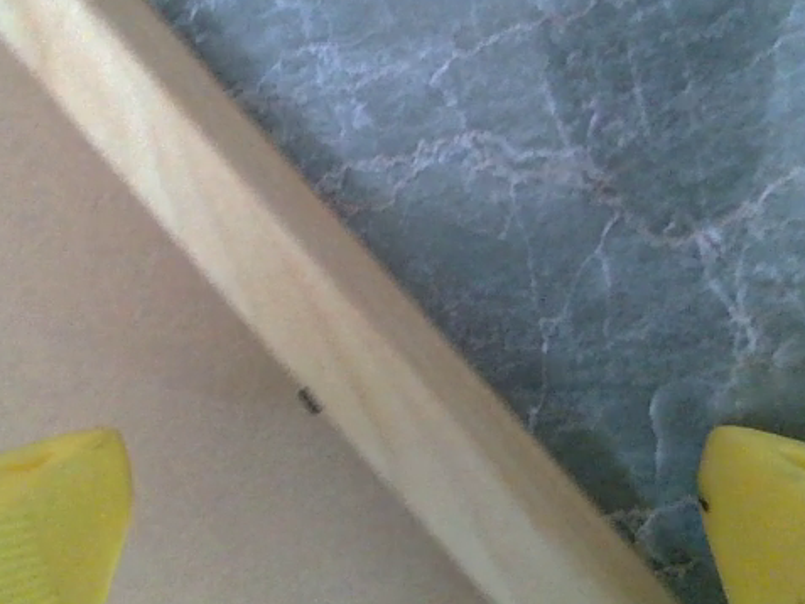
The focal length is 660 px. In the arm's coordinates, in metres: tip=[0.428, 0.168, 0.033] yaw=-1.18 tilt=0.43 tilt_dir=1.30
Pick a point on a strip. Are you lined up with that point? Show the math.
Strip: at (253, 252)
Going straight down, the gripper lands at: (414, 460)
Offset right in the picture: about -0.023 m
Offset up in the picture: about 0.030 m
Picture right, in the arm's axes = (cos(yaw), sin(yaw)) = (cos(-1.18), sin(-1.18)) = (0.381, -0.925)
Picture up, in the arm's axes = (-sin(yaw), cos(yaw)) = (0.925, 0.381)
Move = offset right * picture right + offset up * picture up = -0.023 * (0.381, -0.925) + 0.030 * (0.925, 0.381) = (0.019, 0.033) m
Goal = tip + move = (0.428, 0.168) + (0.019, 0.033) = (0.447, 0.201) m
Length of the move = sqrt(0.019^2 + 0.033^2) = 0.038 m
Lined up (within 0.02 m)? 0.038 >= 0.02, so no
